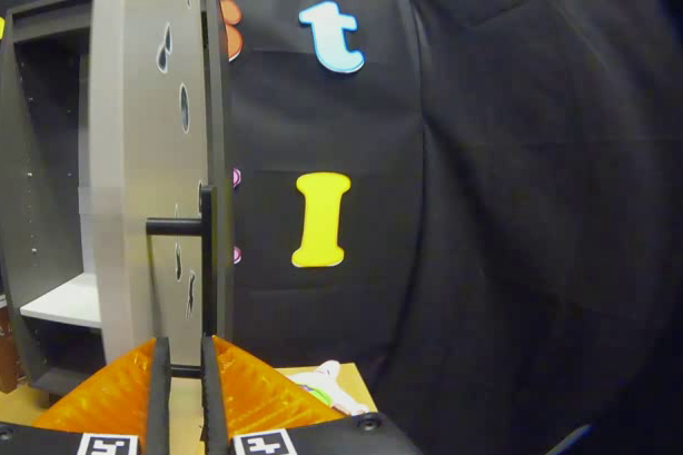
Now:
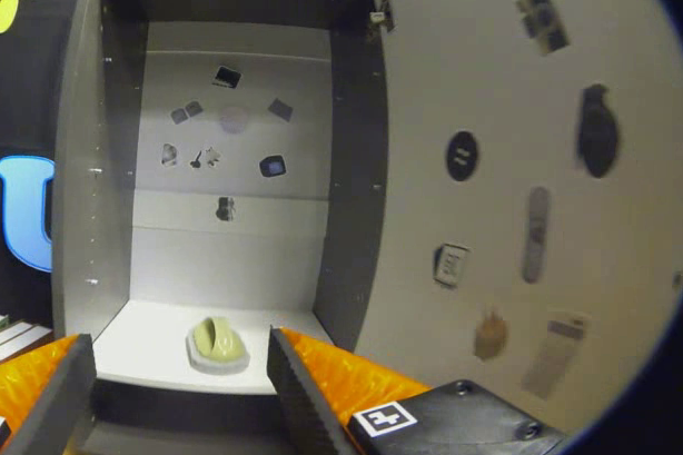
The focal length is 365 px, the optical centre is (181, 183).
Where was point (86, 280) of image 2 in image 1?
[27, 250]
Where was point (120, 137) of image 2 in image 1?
[61, 148]
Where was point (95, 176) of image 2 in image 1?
[28, 178]
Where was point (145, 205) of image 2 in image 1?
[84, 198]
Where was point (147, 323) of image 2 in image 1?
[84, 286]
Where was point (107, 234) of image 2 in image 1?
[46, 220]
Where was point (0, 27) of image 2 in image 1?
out of view
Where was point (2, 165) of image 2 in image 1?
out of view
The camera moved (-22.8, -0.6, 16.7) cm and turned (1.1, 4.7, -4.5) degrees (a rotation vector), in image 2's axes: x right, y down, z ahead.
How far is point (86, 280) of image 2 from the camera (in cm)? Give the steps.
Same point in image 1: (27, 250)
Lens distortion: too large to triangulate
Depth ≈ 42.3 cm
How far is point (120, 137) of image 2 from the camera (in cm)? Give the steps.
Same point in image 1: (61, 148)
Lens distortion: too large to triangulate
Depth ≈ 53.4 cm
